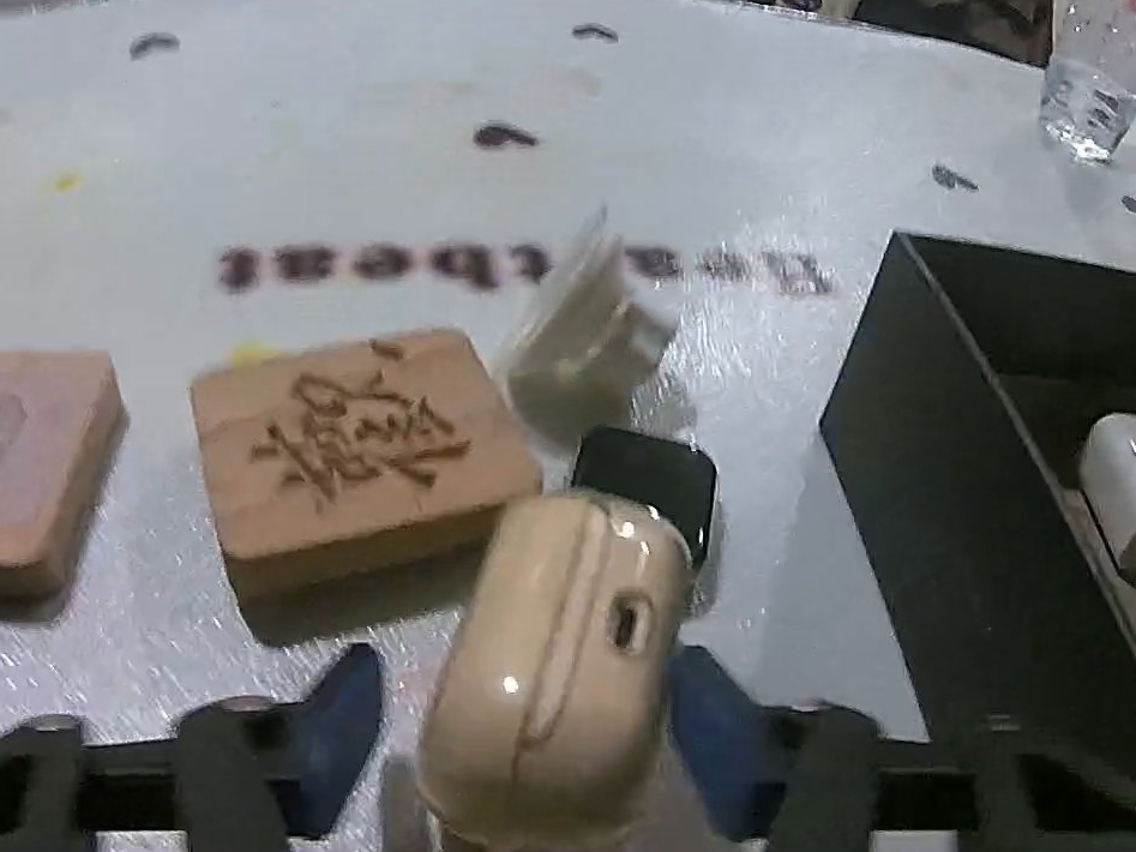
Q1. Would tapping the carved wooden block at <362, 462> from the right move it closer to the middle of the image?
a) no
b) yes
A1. a

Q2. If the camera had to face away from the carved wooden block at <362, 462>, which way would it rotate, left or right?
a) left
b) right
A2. b

